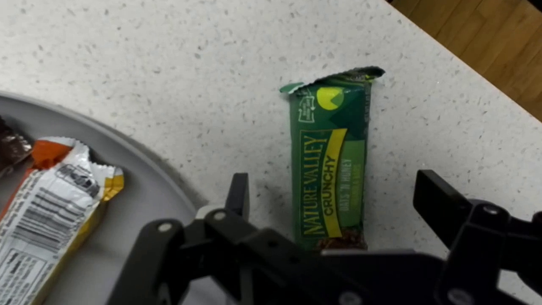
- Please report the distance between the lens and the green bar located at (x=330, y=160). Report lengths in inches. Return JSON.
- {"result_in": 6.6}
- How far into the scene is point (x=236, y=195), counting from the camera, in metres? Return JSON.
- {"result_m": 0.133}
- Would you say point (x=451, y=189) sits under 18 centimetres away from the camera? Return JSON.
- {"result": true}
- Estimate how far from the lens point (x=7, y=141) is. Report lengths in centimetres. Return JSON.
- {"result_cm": 15.4}
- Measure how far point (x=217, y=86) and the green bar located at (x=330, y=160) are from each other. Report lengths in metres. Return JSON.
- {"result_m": 0.075}
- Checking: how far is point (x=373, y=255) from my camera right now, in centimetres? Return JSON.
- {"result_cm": 9.3}
